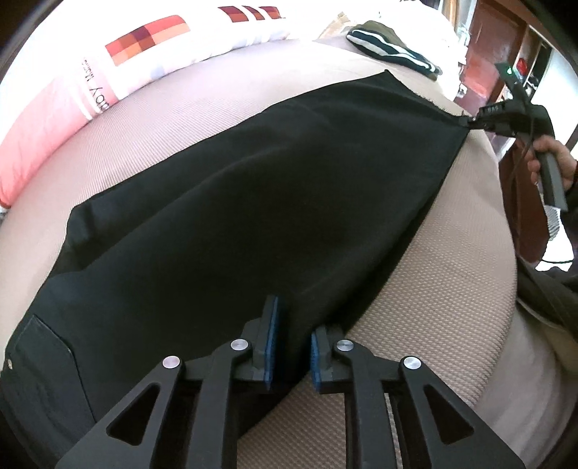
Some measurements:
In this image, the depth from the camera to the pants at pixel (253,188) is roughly 15.1 cm.
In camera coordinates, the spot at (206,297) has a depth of 11.8 cm.
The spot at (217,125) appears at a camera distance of 21.7 cm.
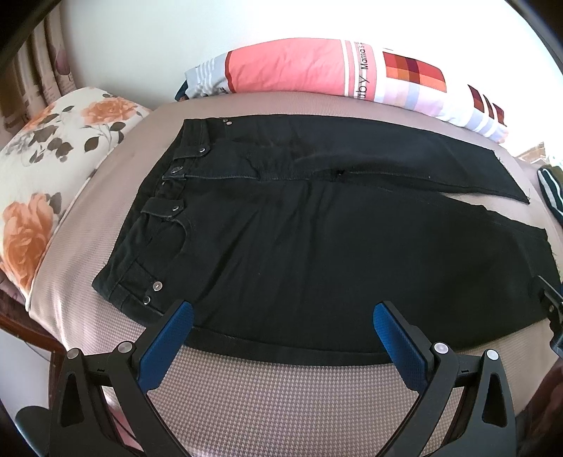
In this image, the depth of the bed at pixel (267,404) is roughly 12.8 cm.
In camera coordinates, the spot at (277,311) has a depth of 17.0 cm.
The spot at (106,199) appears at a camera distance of 27.2 cm.
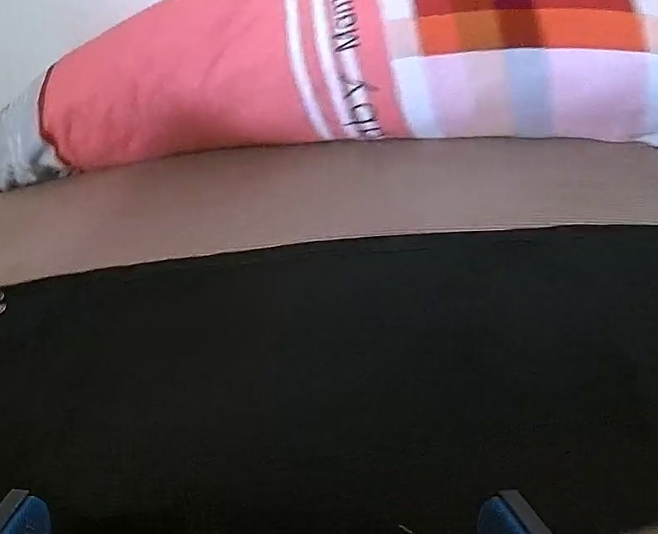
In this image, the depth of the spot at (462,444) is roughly 19.7 cm.
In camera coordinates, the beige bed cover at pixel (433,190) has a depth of 35.1 cm.
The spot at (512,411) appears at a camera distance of 20.5 cm.
